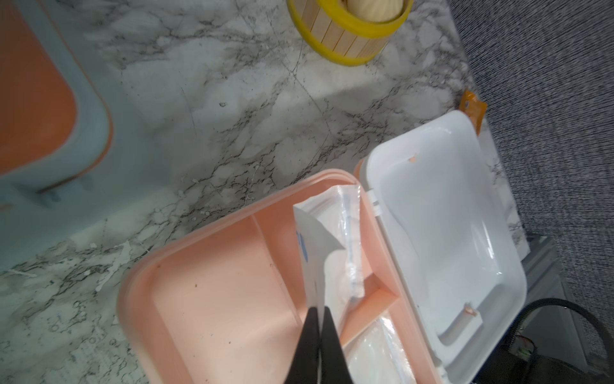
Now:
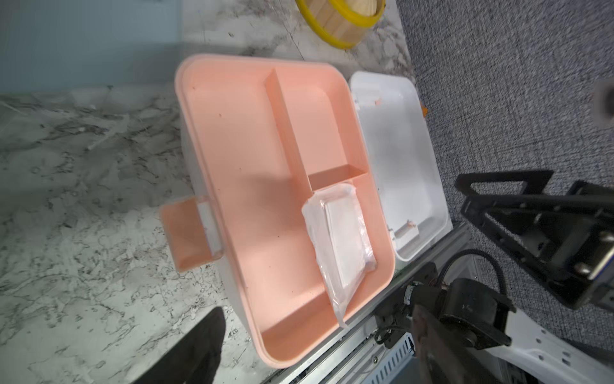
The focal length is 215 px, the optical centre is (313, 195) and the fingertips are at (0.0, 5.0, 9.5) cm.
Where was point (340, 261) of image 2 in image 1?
out of view
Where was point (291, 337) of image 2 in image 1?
out of view
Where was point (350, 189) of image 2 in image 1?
[380, 321]
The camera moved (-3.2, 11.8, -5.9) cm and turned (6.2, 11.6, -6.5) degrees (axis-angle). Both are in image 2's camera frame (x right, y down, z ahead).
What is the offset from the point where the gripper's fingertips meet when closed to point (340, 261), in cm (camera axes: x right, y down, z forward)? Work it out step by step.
Match in image 1: out of view, so can't triangulate
Depth by eye ≈ 18.2 cm
Right of the camera ≈ 2.3 cm
Down from the camera ≈ 5.2 cm
Offset = (right, down, depth) - fingertips = (2.3, 5.2, 18.2) - (0.0, 5.0, 9.5) = (2.3, 0.2, 8.7) cm
Between the fingers? no
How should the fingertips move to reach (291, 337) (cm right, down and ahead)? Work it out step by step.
Match in image 1: out of view, so can't triangulate
Depth by eye ≈ 17.2 cm
Right of the camera ≈ -1.8 cm
Down from the camera ≈ 10.6 cm
Offset = (right, down, depth) - fingertips = (-1.8, 10.6, 17.2) - (0.0, 5.0, 9.5) = (-1.8, 5.6, 7.7) cm
Between the fingers? no
